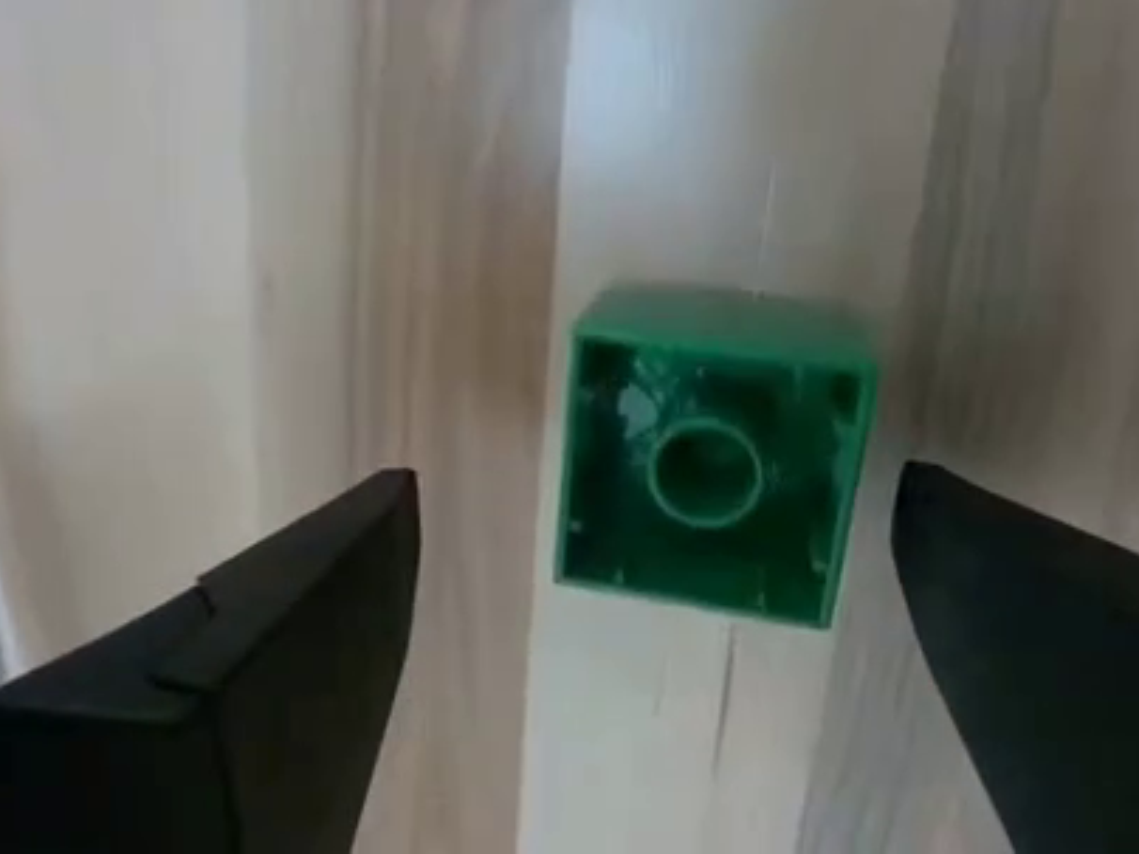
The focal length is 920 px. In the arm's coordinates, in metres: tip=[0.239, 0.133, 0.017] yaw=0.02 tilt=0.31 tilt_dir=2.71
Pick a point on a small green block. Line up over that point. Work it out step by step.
Small green block: at (711, 452)
Spot straight below the gripper: (653, 514)
Gap right in the image ≈ 0.007 m
Gap up in the image ≈ 0.011 m
Image right, in the arm's axes = (cos(yaw), sin(yaw)) = (cos(0.02), sin(0.02)) = (1.000, 0.020)
Image up, in the arm's axes = (-sin(yaw), cos(yaw)) = (-0.020, 1.000)
Move = gap right * image right + gap up * image up = 0.007 * (1.000, 0.020) + 0.011 * (-0.020, 1.000) = (0.007, 0.011) m
New position = tip + move = (0.239, 0.133) + (0.007, 0.011) = (0.246, 0.144) m
Length of the move = sqrt(0.007^2 + 0.011^2) = 0.013 m
Lined up before the move (within 0.02 m)? 0.013 < 0.02, so yes
